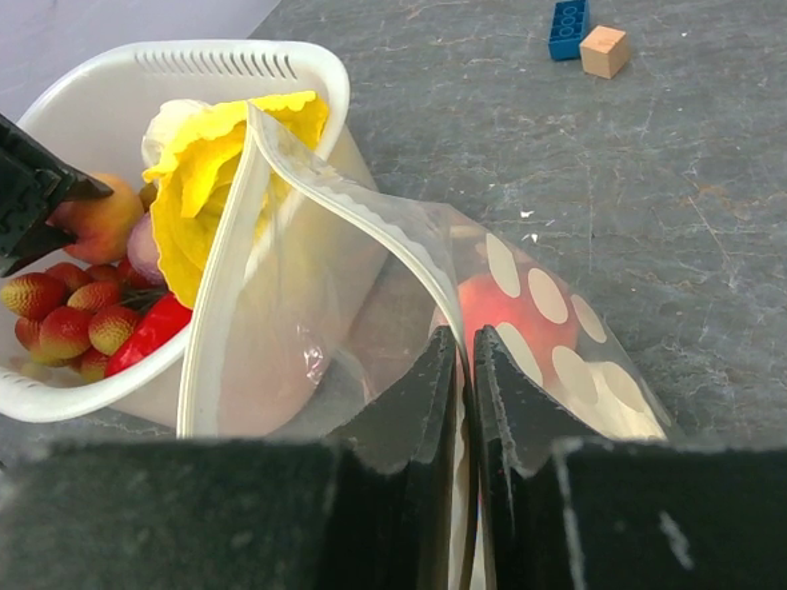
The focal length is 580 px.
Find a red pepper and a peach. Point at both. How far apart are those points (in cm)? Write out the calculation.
Red pepper: pixel (164, 319), depth: about 39.6 cm
Peach: pixel (98, 219), depth: about 44.5 cm
Difference in the image plane: about 10.8 cm
Depth difference = 44.5 - 39.6 = 4.9 cm
Total distance = sqrt(difference in the image plane^2 + depth difference^2) = sqrt(10.8^2 + 4.9^2) = 11.9 cm
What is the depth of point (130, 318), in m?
0.423
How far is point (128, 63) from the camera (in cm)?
48.9
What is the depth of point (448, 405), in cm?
9.2
